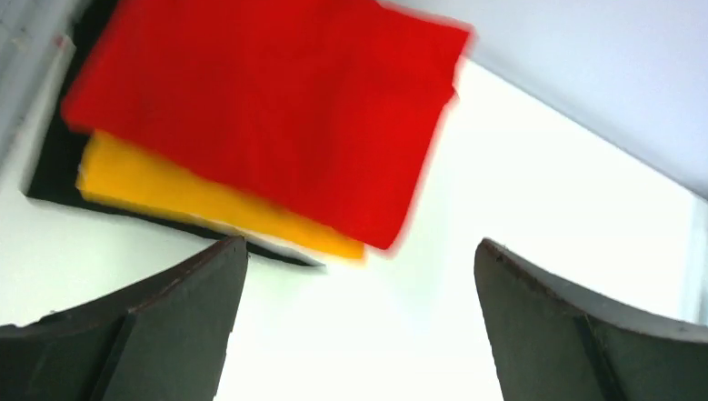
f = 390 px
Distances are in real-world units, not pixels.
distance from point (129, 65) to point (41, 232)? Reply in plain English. Best guess: 16.0 centimetres.
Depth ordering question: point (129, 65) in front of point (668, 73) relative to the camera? yes
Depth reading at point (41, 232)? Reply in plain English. I'd say 31.7 centimetres.
